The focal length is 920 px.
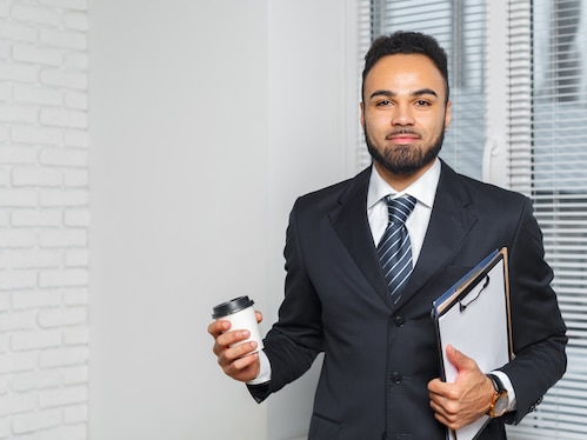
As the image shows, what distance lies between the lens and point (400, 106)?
2.01m

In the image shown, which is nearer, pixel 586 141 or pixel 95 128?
pixel 586 141

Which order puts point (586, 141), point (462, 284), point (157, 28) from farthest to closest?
point (157, 28) > point (586, 141) > point (462, 284)

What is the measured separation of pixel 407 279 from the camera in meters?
1.98

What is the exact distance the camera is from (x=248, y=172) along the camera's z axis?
2.85 metres

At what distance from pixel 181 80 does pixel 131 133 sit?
30cm

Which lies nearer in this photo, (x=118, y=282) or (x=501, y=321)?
(x=501, y=321)

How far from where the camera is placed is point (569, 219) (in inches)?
103

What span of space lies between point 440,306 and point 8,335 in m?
1.89

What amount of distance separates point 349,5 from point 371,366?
59.0 inches

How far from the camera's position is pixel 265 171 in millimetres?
2805

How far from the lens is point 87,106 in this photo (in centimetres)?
338

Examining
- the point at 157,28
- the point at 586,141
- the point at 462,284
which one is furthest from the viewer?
the point at 157,28

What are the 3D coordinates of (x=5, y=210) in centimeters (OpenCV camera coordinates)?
(-97, -3, 312)

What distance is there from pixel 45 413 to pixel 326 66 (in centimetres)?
155

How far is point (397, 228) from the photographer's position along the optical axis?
6.70 feet

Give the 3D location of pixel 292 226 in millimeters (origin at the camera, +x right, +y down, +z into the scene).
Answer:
(-3, 16, 2251)

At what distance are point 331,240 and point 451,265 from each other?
12.3 inches

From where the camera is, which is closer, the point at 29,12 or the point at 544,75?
the point at 544,75

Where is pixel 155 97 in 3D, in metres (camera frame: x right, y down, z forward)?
(-0.47, -0.42, 3.15)

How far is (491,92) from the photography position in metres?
2.74

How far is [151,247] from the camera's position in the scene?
3.16 m

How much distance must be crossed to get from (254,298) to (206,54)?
0.81 metres
